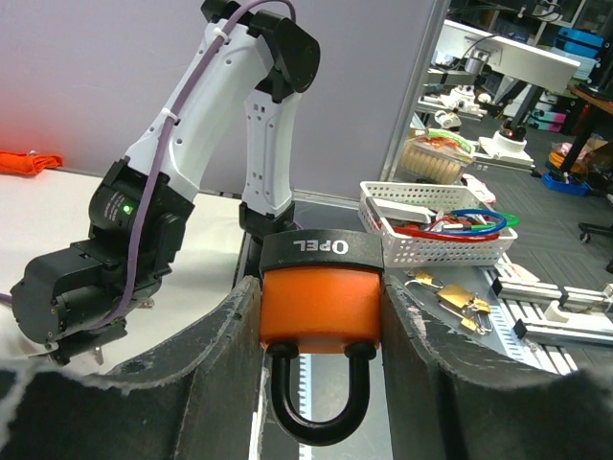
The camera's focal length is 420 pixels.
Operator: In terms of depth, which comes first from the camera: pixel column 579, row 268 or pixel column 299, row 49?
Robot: pixel column 299, row 49
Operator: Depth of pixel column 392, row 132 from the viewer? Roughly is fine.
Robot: about 93 centimetres
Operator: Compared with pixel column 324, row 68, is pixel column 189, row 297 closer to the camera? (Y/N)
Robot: Y
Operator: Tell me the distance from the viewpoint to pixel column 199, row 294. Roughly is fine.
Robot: about 67 centimetres
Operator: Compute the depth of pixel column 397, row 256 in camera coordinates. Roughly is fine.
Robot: about 79 centimetres
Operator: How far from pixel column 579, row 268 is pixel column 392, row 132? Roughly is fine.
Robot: about 230 centimetres
